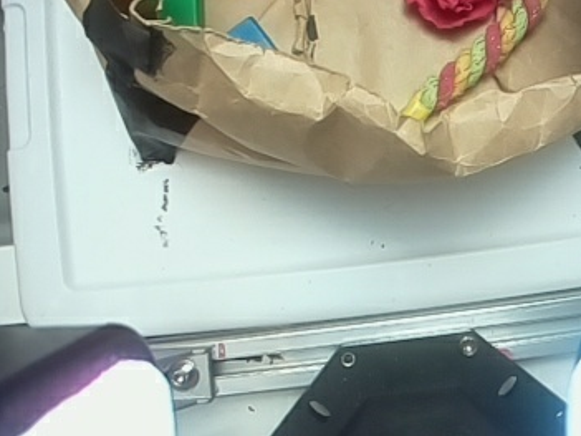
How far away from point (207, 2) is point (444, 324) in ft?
0.706

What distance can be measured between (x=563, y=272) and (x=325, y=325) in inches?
5.04

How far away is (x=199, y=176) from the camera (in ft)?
0.975

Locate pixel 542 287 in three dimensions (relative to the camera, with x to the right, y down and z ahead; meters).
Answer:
(0.131, 0.037, 0.276)

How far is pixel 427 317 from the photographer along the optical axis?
28.2cm

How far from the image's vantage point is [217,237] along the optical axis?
296 millimetres

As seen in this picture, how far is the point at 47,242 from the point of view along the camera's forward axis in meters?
0.307

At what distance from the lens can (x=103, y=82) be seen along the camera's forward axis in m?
0.303

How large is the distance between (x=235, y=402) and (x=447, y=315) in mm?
118

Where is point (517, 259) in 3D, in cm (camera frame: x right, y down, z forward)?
(11.8, 2.3, 27.7)

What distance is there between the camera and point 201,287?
0.297 meters

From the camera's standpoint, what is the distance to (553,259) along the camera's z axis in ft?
0.901

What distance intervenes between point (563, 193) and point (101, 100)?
25.4 centimetres

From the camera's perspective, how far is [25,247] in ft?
1.012

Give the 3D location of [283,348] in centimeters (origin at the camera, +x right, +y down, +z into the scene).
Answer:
(-0.4, 6.8, 29.1)

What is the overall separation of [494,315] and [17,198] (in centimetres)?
26.3

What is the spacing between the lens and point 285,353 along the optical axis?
11.44 inches

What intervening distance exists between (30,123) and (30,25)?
5.6 cm
